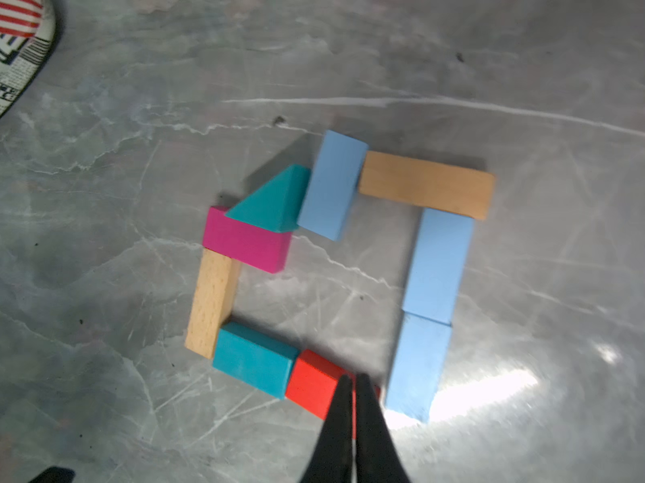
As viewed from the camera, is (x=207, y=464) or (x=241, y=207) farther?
(x=207, y=464)

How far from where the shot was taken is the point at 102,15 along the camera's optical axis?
227 millimetres

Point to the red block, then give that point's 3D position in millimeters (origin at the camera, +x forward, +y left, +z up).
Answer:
(310,385), at (181, 7, -89)

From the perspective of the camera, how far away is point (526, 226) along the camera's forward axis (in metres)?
0.150

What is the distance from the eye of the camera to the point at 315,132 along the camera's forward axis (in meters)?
0.183

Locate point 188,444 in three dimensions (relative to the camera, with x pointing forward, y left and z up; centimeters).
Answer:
(23.4, 11.0, -15.7)

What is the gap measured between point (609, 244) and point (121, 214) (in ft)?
1.113

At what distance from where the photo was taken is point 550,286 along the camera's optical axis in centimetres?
14.9

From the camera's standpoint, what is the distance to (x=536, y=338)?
0.153m

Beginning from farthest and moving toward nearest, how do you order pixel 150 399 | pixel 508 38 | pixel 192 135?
pixel 150 399
pixel 192 135
pixel 508 38

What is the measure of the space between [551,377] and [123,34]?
37.7cm

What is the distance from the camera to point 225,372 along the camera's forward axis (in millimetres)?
198

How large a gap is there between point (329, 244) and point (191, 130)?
13.4 cm

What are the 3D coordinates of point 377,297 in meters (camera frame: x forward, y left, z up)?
(0.179, -0.037, -0.034)

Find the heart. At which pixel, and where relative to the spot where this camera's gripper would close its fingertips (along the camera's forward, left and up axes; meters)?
[436,267], offset (0.059, -0.055, 0.036)

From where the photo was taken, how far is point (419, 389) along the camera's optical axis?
0.162 metres

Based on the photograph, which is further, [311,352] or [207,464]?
[207,464]

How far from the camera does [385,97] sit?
0.168 metres

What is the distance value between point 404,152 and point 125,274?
0.242 m
